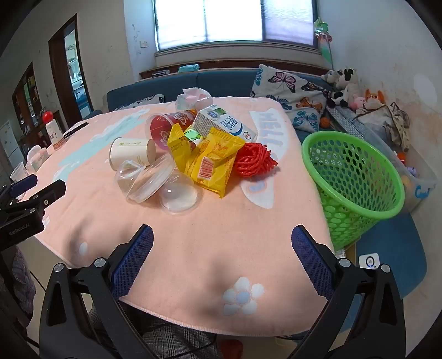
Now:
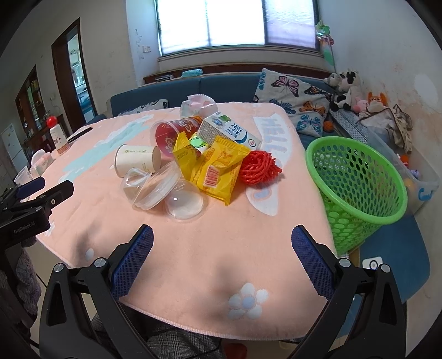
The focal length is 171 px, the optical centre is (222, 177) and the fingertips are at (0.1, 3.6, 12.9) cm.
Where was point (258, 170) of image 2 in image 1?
[253, 162]
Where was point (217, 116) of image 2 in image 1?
[212, 108]
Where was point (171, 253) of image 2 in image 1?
[165, 246]
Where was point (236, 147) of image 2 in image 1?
[231, 139]
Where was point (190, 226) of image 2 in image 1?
[184, 218]
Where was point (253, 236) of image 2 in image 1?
[248, 229]
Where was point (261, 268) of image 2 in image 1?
[256, 262]
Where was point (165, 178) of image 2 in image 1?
[159, 170]
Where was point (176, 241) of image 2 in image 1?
[170, 234]
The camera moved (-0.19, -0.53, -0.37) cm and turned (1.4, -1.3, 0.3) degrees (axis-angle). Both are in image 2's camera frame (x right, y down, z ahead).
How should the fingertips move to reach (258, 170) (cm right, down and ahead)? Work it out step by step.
Match in image 1: (253, 162)
Lens distortion: small
Corrected for the turn = (253, 162) rotated by (-1.4, 1.3, -0.3) degrees = (257, 166)
Disparity in y = 166 − 170 = -4 px, too small to triangulate
Depth by eye ≈ 24.5 cm
Right of the camera = (x − centre x) × depth ÷ focal length = (258 − 222) × 24.5 ÷ 171 = 5.2 cm
Down from the camera = (y − centre y) × depth ÷ focal length = (170 − 177) × 24.5 ÷ 171 = -1.0 cm
From the fingertips = (right, down, depth) − fingertips = (5.2, -1.0, 24.5) − (0.1, 3.6, 12.9) = (5.1, -4.6, 11.6) cm
Would closing now pinch that exact spot? no
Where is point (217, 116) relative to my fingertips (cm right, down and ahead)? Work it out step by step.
Match in image 1: (212, 108)
Lens distortion: small
Corrected for the turn = (212, 108) rotated by (-1.4, 1.3, -0.3) degrees = (216, 113)
Disparity in y = 113 − 116 = -3 px, too small to triangulate
Depth by eye ≈ 30.8 cm
Right of the camera ≈ -1.0 cm
Down from the camera ≈ -11.7 cm
From the fingertips = (right, down, depth) − fingertips = (-1.0, -11.7, 30.8) − (0.1, 3.6, 12.9) = (-1.1, -15.3, 17.9) cm
Would closing now pinch that exact spot? no
